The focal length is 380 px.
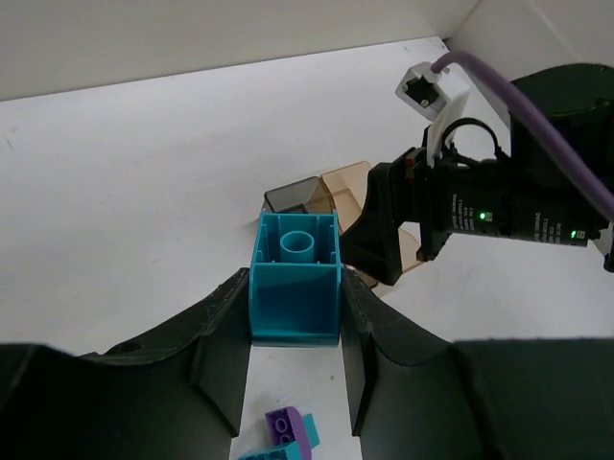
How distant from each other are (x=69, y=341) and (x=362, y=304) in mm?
397

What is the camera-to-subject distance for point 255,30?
0.560 meters

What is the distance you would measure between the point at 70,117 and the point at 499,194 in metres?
0.513

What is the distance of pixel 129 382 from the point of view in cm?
4.8

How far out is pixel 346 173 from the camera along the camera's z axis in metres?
0.518

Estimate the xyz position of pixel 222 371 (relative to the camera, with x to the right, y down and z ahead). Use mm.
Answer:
(-22, 34, 93)

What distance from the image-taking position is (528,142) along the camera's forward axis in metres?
0.221

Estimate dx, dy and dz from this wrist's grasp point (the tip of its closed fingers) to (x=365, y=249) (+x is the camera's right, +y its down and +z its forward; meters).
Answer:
(0.053, -0.004, 0.172)

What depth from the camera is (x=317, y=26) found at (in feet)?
2.010

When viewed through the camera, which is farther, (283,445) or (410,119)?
(410,119)

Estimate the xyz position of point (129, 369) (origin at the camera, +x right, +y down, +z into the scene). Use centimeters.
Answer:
(-2.3, 1.7, 4.8)

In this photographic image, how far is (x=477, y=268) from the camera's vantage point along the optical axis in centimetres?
57.9

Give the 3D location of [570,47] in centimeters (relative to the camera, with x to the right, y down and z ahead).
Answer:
(46.1, -33.3, 65.7)

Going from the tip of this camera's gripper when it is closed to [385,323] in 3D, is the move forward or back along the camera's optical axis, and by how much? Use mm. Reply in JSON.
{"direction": "back", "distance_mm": 60}

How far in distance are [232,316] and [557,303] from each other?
0.657m

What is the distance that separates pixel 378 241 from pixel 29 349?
28.3cm

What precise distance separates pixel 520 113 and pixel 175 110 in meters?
0.465

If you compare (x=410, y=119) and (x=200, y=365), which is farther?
(x=410, y=119)

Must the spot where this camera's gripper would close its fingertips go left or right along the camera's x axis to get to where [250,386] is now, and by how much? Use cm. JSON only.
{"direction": "left", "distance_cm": 6.0}

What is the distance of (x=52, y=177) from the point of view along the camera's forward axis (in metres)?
0.447

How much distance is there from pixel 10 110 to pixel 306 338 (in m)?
0.536

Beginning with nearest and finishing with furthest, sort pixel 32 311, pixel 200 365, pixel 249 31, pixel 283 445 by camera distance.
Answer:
pixel 200 365 → pixel 283 445 → pixel 32 311 → pixel 249 31

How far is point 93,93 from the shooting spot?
508 mm

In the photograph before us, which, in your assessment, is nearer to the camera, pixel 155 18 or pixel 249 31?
pixel 155 18

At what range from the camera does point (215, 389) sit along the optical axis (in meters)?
0.086

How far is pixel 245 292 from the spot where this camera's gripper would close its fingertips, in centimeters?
2.9

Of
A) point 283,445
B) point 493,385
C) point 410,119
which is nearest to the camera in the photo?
point 493,385
